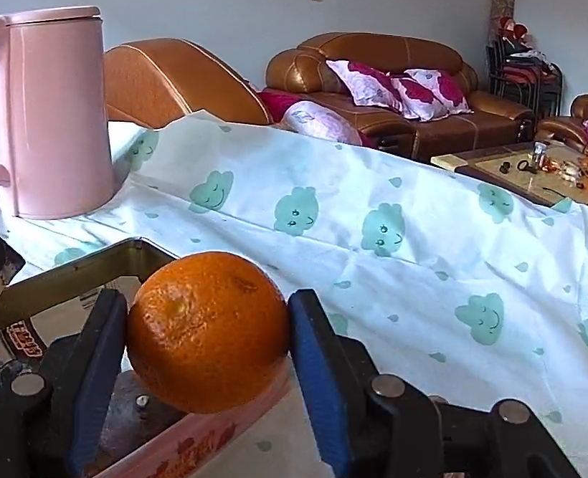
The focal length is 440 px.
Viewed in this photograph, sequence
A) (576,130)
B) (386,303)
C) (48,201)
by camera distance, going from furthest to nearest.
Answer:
1. (576,130)
2. (48,201)
3. (386,303)

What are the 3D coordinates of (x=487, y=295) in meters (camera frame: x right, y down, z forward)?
(0.175, 0.053, 0.365)

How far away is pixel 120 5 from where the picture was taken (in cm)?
200.4

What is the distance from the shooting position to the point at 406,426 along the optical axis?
0.239 ft

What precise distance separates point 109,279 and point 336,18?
3042 millimetres

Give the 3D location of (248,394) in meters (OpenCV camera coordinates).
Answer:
(-0.011, 0.041, 0.112)

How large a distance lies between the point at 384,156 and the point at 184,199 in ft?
0.739

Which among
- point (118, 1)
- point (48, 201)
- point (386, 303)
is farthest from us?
point (118, 1)

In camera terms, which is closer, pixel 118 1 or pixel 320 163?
pixel 320 163

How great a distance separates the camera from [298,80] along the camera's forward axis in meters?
2.506

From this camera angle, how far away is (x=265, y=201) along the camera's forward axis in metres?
0.459

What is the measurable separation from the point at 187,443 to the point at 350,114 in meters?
2.122

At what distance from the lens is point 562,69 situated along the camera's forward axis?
3547 mm

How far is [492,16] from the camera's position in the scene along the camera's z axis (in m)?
3.909

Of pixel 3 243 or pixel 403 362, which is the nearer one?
pixel 3 243

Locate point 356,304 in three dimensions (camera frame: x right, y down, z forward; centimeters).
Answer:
(5.0, 5.1, 34.4)

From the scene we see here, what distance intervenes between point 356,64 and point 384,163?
90.32 inches

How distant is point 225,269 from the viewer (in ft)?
0.383

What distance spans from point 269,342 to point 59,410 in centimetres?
5.6

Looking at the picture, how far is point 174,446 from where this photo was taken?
0.174 metres

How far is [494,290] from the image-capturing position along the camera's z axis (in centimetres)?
36.8

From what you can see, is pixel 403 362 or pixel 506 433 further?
pixel 403 362

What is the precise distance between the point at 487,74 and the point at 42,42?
4.585 m
